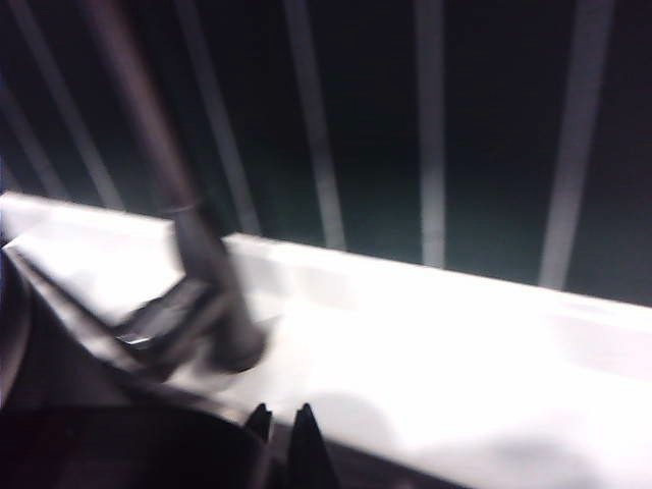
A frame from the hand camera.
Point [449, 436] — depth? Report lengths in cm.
29.7 cm
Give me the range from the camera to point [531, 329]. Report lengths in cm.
32.4 cm
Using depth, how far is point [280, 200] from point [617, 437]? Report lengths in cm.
27.2 cm
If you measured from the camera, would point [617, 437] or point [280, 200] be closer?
point [617, 437]
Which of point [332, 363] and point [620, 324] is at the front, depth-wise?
point [620, 324]
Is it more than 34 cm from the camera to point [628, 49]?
no
